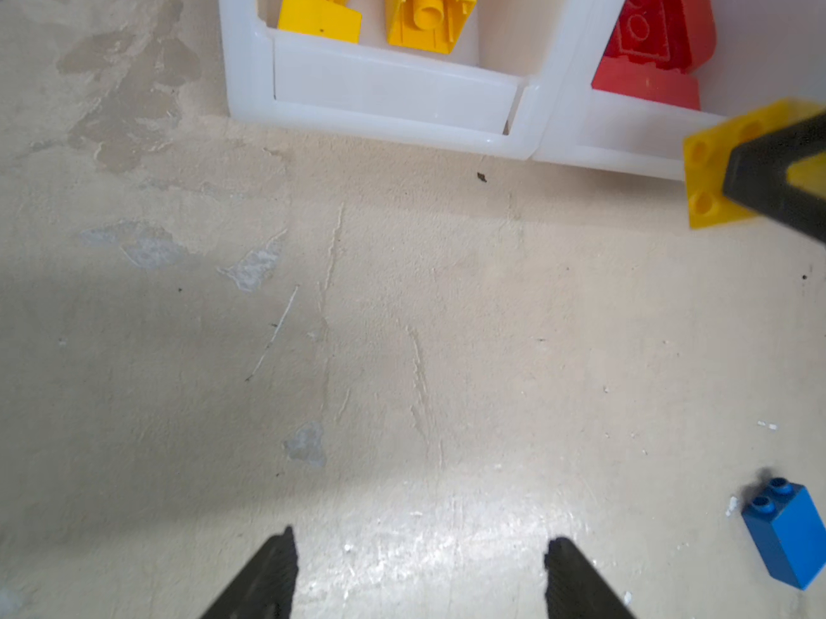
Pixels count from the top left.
The breadth of the blue lego located at (x=783, y=521) is about 1.4 inches.
A straight line from the yellow brick located at (x=821, y=173) to the blue lego located at (x=783, y=521) would be 6.8 inches long.
